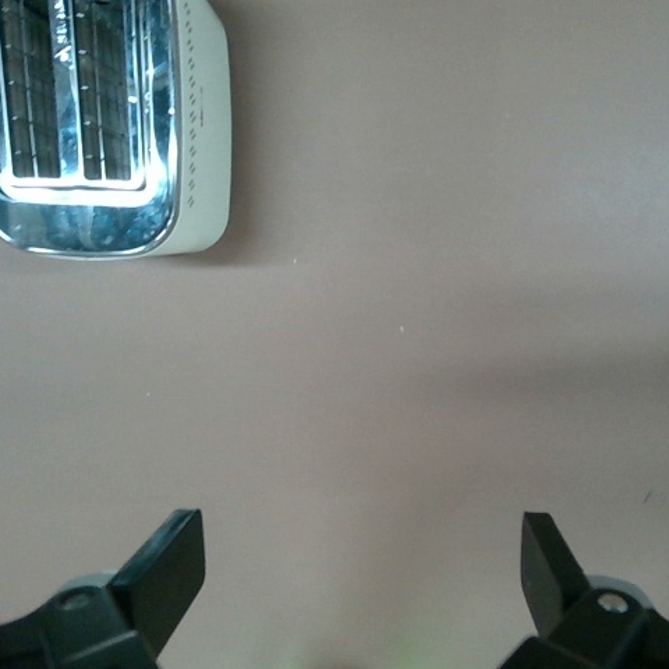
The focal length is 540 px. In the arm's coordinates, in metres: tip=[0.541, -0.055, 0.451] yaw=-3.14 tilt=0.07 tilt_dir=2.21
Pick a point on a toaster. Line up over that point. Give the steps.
Toaster: pixel (87, 126)
Going straight down, the gripper lands at: (370, 338)
Gap right in the picture: about -0.212 m
Gap up in the picture: about 0.193 m
Picture right, in the arm's axes = (cos(yaw), sin(yaw)) = (cos(-3.14), sin(-3.14)) = (-1.000, -0.002)
Picture up, in the arm's axes = (-sin(yaw), cos(yaw)) = (0.002, -1.000)
Move = gap right * picture right + gap up * picture up = -0.212 * (-1.000, -0.002) + 0.193 * (0.002, -1.000) = (0.212, -0.193) m
Goal = tip + move = (0.541, -0.055) + (0.212, -0.193) = (0.753, -0.248) m
Length of the move = sqrt(0.212^2 + (-0.193)^2) = 0.287 m
Lined up already (within 0.02 m)? 0.287 >= 0.02, so no
